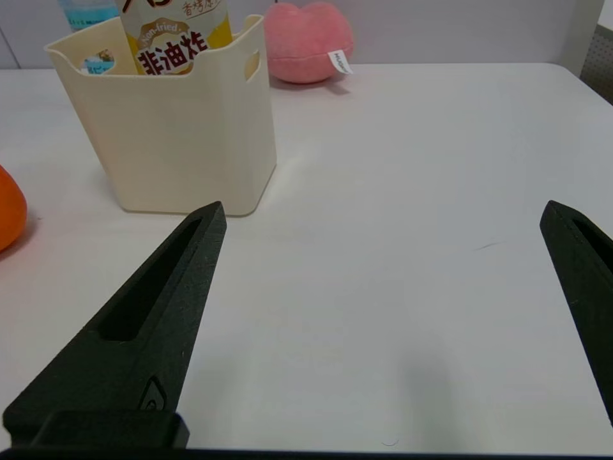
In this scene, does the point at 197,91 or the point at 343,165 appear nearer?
the point at 197,91

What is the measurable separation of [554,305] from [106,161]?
31.1cm

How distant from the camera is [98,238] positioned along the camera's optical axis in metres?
0.315

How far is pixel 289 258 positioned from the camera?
282 mm

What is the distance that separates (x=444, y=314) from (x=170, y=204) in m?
0.215

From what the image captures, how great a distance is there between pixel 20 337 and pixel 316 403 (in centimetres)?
17.4

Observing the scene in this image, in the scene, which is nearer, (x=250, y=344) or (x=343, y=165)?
(x=250, y=344)

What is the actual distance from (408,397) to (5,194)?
0.285 meters

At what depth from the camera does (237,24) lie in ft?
1.951

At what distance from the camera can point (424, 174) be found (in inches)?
13.91

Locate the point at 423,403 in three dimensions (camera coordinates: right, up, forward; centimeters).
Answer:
(5.5, -8.3, 19.2)

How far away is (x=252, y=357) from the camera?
0.223 metres

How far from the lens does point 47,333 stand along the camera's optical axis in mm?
248

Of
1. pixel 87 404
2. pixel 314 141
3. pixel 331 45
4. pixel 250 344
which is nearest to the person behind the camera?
pixel 87 404

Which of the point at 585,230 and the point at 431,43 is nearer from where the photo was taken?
the point at 585,230

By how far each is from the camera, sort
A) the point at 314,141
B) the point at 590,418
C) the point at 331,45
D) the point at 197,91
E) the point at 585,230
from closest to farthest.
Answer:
the point at 585,230, the point at 590,418, the point at 197,91, the point at 314,141, the point at 331,45

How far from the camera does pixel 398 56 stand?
593 mm

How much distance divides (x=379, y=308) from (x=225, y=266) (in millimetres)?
108

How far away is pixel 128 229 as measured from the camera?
1.059ft

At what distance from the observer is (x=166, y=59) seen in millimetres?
256

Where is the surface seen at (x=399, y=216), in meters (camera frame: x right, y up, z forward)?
(0.070, 0.010, 0.308)

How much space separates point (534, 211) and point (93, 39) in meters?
0.344

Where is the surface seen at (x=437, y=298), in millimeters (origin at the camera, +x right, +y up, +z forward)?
(78, -41, 242)
